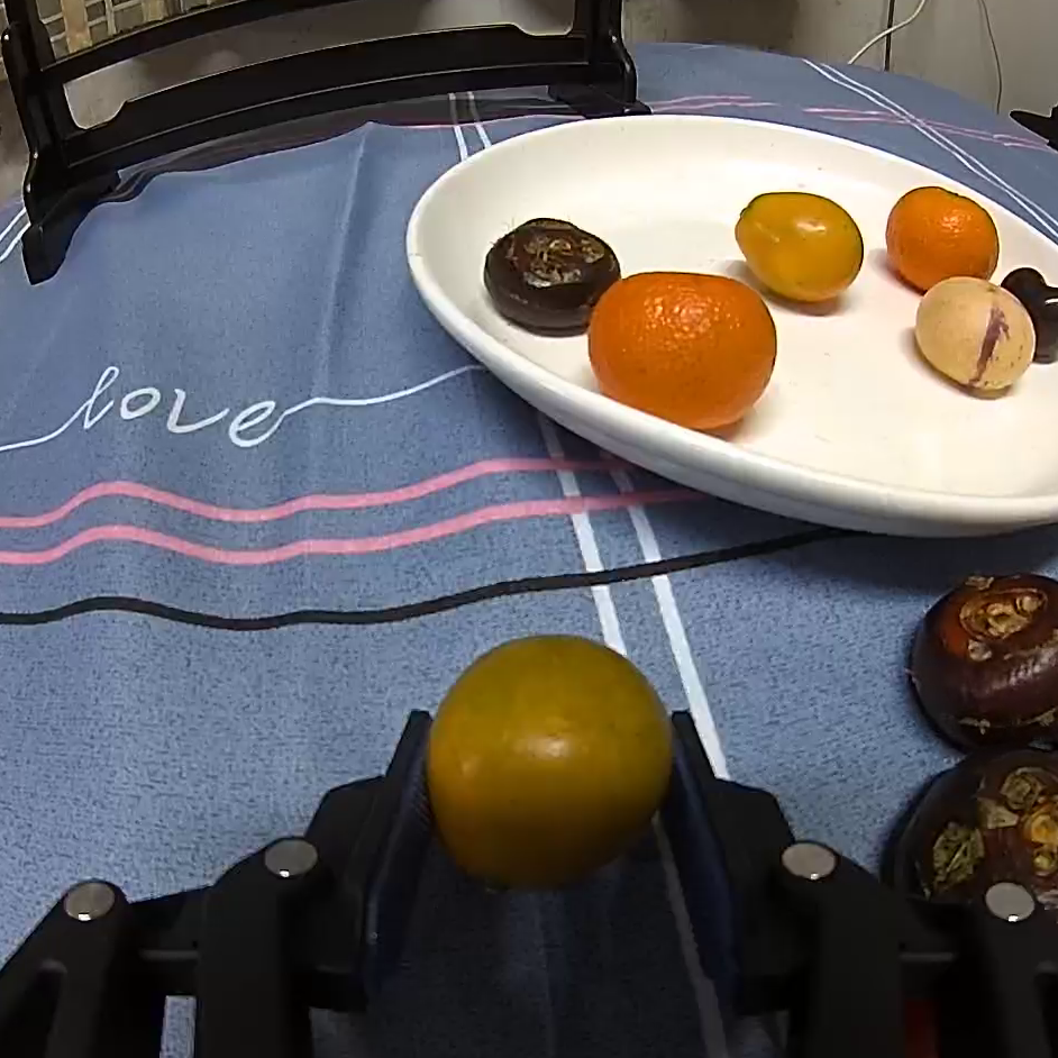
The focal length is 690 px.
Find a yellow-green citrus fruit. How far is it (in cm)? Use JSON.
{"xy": [548, 763], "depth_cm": 9.2}
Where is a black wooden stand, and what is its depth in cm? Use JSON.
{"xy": [321, 89], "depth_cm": 31.9}
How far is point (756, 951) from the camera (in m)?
0.066
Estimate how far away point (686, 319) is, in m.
0.142
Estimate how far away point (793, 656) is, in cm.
13.7
